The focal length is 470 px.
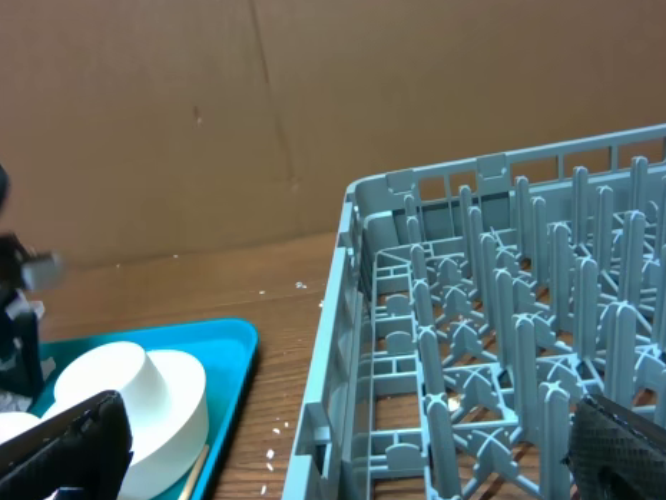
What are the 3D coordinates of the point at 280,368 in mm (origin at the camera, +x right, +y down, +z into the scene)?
(-46, 104, 410)

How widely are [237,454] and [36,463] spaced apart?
29.0cm

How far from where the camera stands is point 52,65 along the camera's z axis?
1.954 ft

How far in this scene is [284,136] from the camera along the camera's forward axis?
23.64 inches

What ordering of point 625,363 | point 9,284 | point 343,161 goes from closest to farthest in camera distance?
point 625,363 → point 9,284 → point 343,161

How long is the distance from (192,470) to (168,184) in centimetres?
44.0

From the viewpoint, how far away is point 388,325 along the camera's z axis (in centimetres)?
41.6

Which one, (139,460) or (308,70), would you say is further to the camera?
(308,70)

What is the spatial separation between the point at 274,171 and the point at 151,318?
9.50 inches

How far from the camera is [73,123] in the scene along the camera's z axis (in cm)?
63.1

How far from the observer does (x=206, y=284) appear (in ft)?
1.954

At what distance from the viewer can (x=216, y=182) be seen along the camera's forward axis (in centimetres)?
64.5

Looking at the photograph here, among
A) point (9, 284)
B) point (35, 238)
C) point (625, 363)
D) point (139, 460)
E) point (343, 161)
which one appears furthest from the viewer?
point (35, 238)

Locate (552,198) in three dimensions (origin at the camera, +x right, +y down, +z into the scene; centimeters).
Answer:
(23.2, -5.4, 48.2)

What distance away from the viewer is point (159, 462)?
0.950 feet

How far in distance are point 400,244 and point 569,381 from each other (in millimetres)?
256

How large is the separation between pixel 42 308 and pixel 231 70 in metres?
0.405

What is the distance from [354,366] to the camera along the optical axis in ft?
0.978

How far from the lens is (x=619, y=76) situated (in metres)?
0.516

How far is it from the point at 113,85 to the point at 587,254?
0.588 meters

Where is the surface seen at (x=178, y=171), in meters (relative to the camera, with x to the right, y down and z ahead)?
(-0.212, -0.108, 0.644)

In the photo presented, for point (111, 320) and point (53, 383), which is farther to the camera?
point (111, 320)

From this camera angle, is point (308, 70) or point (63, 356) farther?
point (308, 70)
